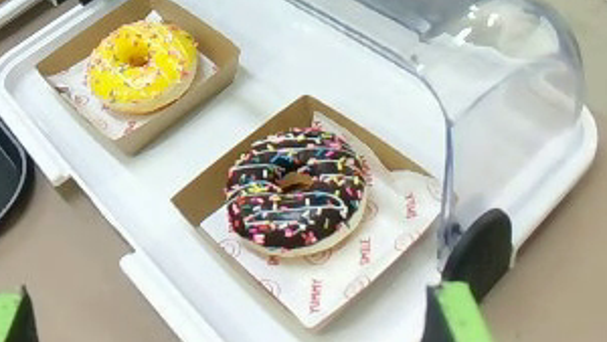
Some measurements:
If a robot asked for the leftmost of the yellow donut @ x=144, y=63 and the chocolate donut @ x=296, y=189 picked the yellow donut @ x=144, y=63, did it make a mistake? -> no
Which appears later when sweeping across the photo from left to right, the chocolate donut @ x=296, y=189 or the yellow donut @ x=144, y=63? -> the chocolate donut
